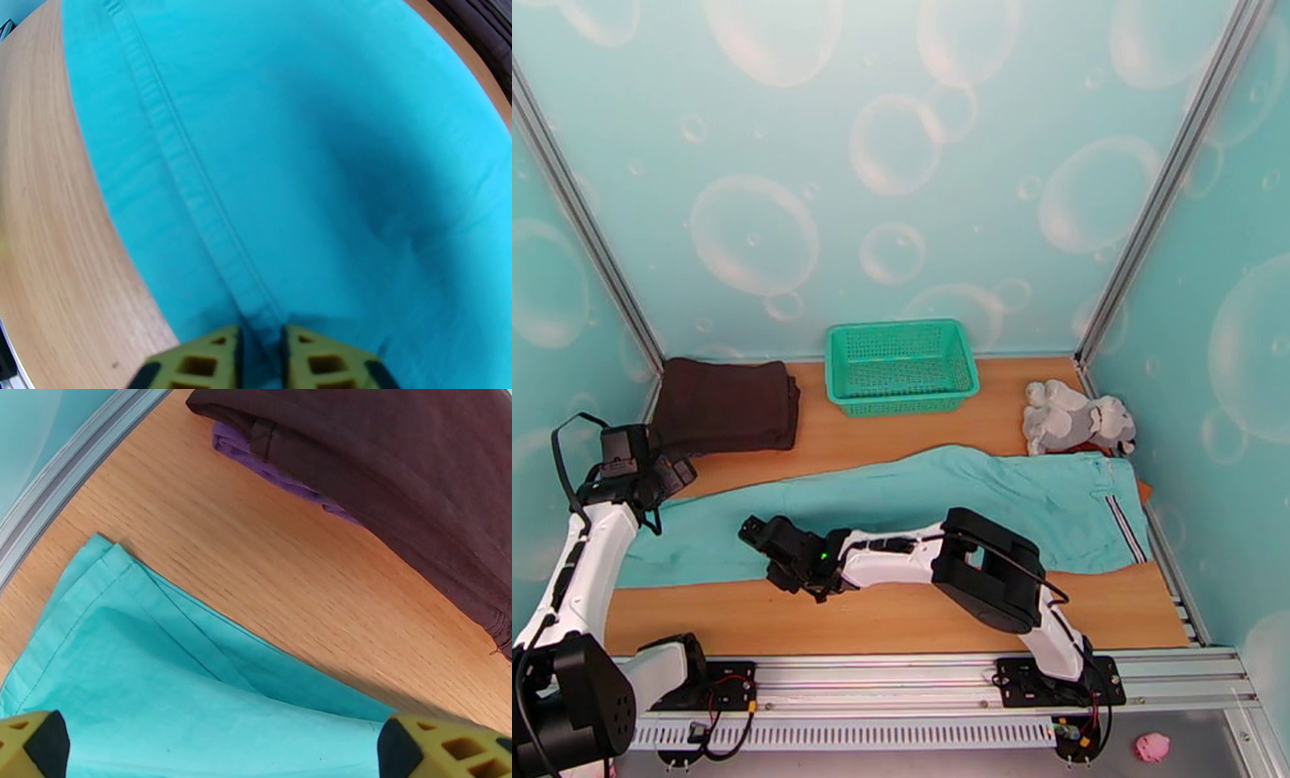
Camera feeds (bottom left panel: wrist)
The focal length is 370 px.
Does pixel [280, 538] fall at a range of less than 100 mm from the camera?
No

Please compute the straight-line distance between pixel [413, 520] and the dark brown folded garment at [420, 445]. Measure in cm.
Approx. 5.6 cm

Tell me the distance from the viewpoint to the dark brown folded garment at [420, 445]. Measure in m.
Approx. 0.218 m

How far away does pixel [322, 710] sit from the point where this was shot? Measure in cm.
Approx. 23.3 cm

